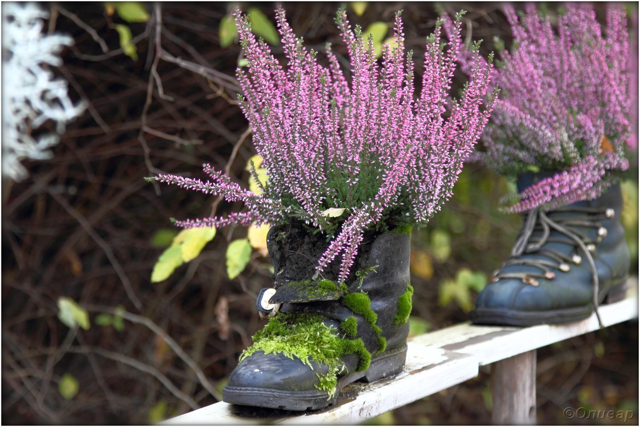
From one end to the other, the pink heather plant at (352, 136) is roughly 14 inches.
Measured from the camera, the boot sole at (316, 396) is 34 inches away.
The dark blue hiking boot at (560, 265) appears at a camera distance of 50 inches.
